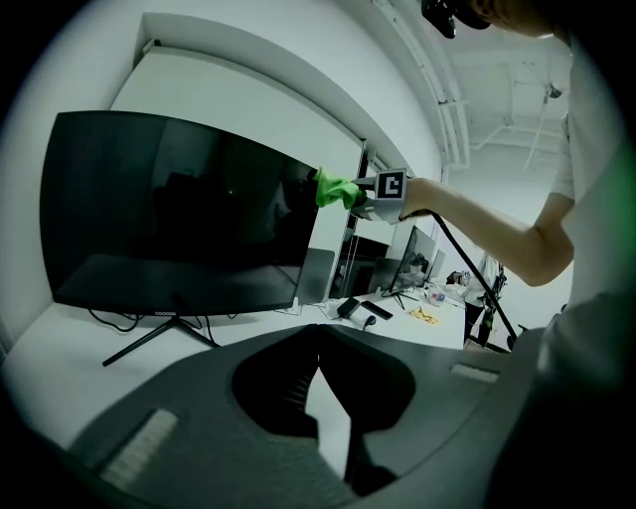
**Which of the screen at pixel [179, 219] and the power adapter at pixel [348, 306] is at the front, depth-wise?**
The screen

